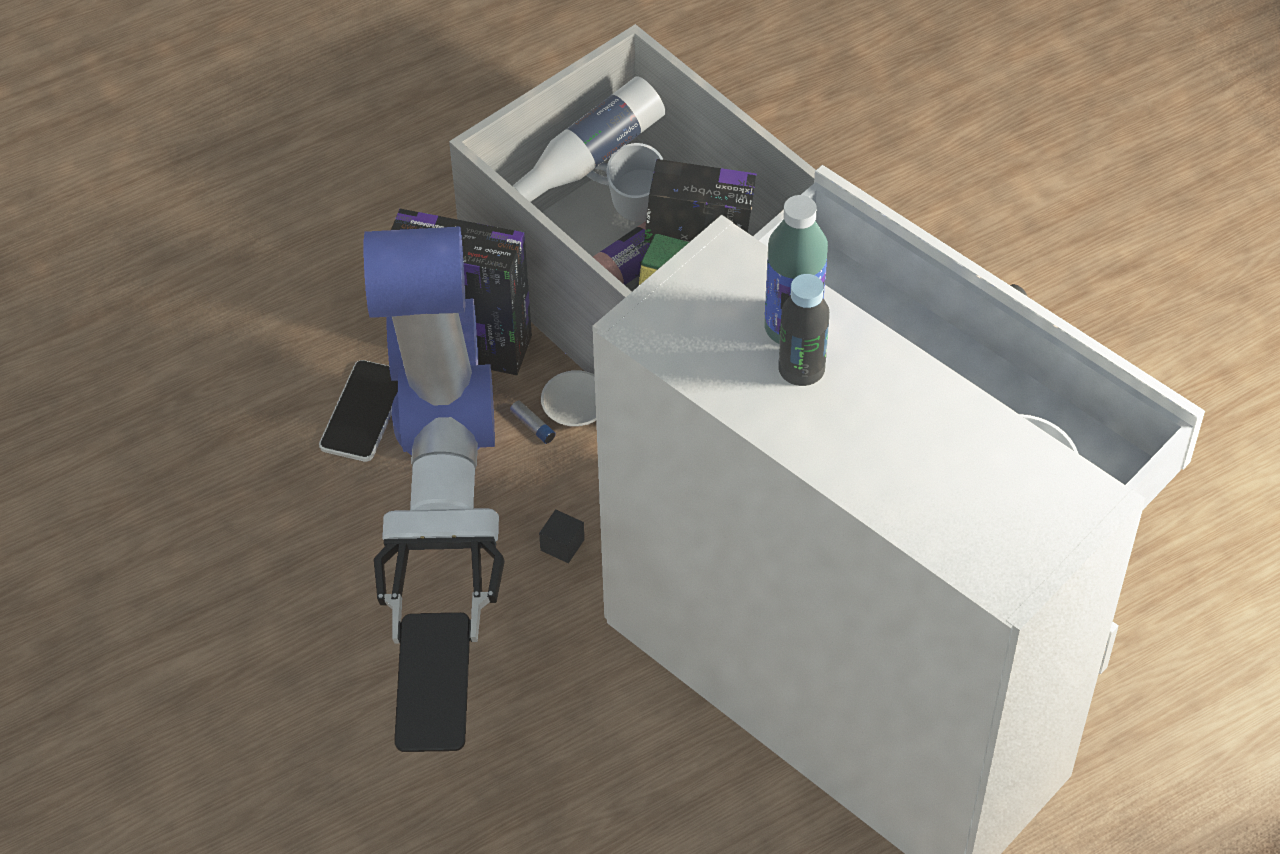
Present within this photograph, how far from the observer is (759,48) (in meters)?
3.448

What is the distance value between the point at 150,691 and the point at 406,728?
0.406 meters

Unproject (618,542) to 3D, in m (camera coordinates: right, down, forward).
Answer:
(-0.023, 0.126, 2.742)

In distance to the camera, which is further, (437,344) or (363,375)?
(363,375)

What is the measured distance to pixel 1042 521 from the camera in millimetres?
2331

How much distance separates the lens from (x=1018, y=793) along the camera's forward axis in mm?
2628

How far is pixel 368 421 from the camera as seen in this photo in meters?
3.069

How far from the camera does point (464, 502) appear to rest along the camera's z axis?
2.692m

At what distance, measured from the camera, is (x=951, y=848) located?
2.638m

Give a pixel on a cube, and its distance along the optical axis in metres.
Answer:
(561,536), 2.930 metres

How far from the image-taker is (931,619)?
7.732 ft

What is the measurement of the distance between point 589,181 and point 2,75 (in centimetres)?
82.9

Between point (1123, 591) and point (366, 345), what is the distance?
0.977 meters

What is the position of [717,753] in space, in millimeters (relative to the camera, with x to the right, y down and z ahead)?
(86, 364, 2802)

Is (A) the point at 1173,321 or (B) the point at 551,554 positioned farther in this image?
(A) the point at 1173,321

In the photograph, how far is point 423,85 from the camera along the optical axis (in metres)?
3.413

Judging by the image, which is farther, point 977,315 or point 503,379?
point 503,379

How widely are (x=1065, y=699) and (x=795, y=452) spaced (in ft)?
1.370

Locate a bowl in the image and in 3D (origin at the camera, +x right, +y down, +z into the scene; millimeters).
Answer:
[570,398], at (-85, -35, 3092)
